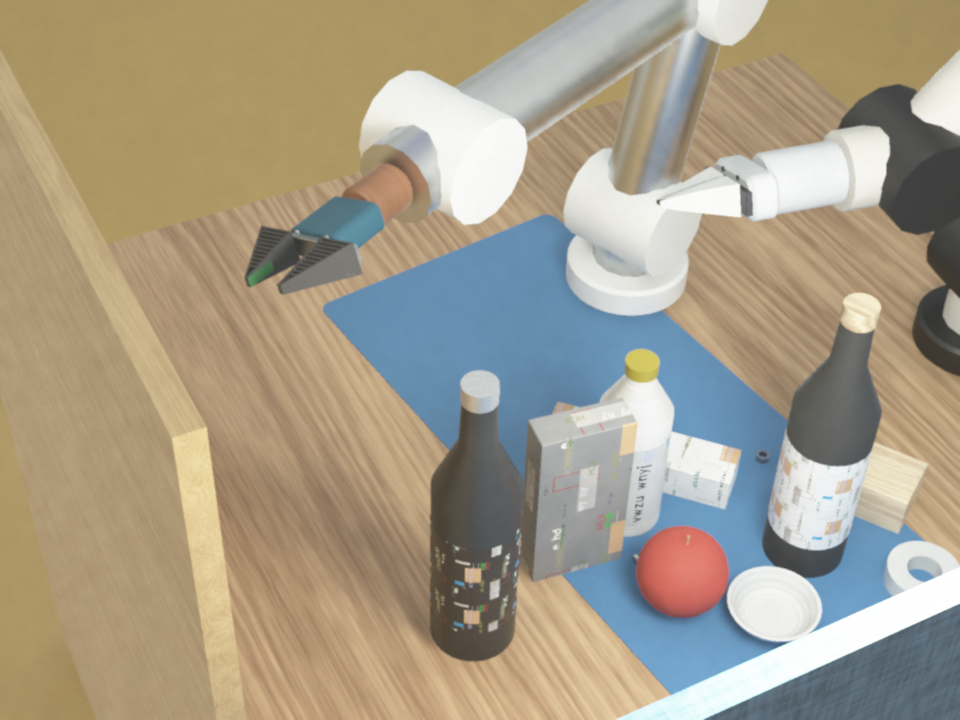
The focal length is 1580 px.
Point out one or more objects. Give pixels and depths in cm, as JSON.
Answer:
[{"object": "bowl", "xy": [774, 604], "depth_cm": 143.1}]

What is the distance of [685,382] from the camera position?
5.407 feet

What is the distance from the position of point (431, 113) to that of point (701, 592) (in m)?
0.478

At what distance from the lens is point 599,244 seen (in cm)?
169.9

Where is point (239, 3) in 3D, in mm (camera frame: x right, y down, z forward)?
(-526, -780, 3456)

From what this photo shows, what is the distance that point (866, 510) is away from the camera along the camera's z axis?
1504 millimetres

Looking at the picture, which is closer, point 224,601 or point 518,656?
point 224,601

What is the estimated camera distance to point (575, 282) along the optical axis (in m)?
1.732

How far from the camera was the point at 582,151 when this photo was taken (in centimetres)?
194.9

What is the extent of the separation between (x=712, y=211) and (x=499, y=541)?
353 mm

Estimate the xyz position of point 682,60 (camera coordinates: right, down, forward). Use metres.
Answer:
(0.202, -0.299, 1.578)

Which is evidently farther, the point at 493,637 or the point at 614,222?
the point at 614,222

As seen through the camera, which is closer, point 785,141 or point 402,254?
point 402,254

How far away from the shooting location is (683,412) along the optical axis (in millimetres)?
1615

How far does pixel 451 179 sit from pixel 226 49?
209.2 centimetres

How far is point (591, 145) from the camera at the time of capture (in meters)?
1.959

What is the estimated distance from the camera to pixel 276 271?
1301mm

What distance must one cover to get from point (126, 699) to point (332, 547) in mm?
309
